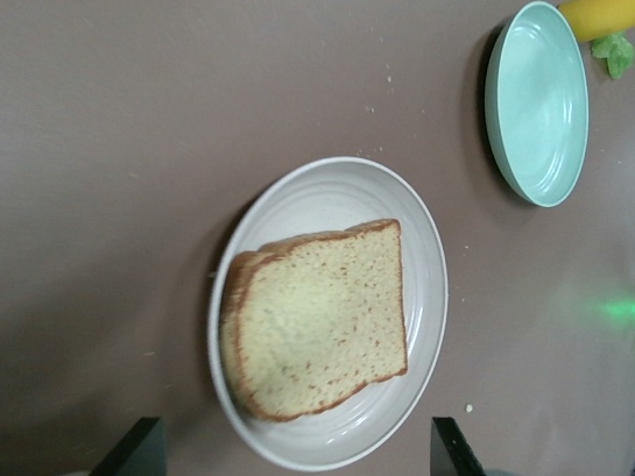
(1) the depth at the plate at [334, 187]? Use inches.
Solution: About 11.6 in from the camera.
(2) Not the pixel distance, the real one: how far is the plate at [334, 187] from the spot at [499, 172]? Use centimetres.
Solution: My estimate is 22.9 cm.
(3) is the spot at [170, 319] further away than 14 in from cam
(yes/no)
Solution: No
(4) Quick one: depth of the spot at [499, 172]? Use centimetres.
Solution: About 44.6 cm from the camera.
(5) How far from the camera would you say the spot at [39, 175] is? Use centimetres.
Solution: Roughly 20.3 cm from the viewpoint.
